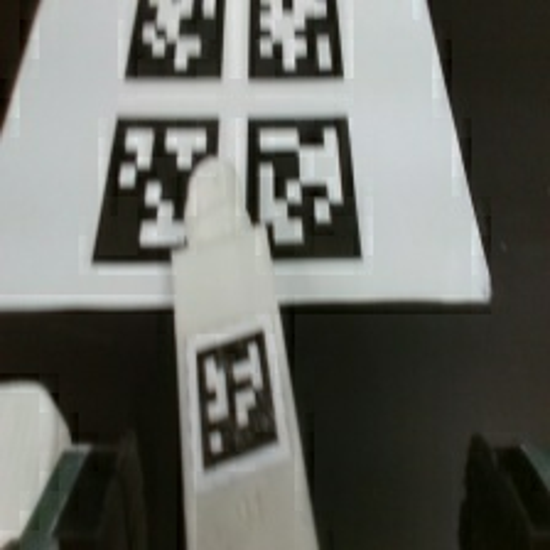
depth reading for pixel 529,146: 18.3 cm
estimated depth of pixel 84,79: 19.2 cm
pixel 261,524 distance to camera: 9.4 cm
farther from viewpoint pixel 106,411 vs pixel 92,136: pixel 92,136
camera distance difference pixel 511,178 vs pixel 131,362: 3.4 cm
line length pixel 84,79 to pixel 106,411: 10.5 cm
